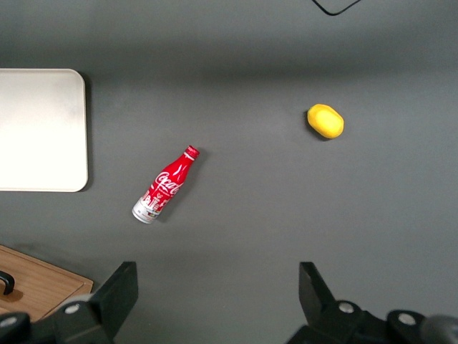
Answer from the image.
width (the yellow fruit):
8 centimeters
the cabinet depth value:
57 centimeters
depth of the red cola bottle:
56 centimeters
